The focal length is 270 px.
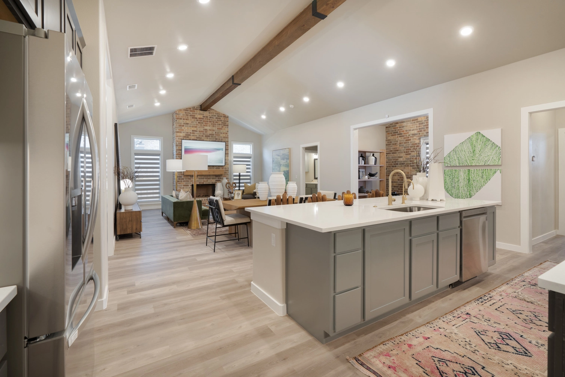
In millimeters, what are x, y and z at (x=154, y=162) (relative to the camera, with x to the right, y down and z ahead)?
(-4312, -864, 9258)

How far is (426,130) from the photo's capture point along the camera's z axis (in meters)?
7.20

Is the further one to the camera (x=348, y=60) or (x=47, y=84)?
(x=348, y=60)

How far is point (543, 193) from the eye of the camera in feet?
15.2

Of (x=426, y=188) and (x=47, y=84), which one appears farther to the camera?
(x=426, y=188)

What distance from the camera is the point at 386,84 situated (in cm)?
517

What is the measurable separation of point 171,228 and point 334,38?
4792mm

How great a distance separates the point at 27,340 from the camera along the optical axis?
0.80 meters

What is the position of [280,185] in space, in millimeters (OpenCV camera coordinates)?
(-31, -50, 4086)

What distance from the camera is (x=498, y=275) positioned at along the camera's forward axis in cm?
309

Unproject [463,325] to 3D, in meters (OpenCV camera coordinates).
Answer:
(1.38, 1.05, 2.09)

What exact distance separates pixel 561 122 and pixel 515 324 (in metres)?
4.76

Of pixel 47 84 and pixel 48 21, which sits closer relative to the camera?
pixel 47 84

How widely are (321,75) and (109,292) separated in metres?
4.99

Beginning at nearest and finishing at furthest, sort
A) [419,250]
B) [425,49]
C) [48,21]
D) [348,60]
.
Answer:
[48,21]
[419,250]
[425,49]
[348,60]

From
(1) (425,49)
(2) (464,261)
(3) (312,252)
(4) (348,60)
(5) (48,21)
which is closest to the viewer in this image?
(5) (48,21)

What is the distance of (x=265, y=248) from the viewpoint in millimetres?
2482

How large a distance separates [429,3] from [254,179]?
27.6ft

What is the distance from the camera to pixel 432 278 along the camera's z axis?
2459 millimetres

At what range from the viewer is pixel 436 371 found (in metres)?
1.62

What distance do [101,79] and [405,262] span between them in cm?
307

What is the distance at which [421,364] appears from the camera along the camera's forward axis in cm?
167

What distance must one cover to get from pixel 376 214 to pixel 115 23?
3.53 metres
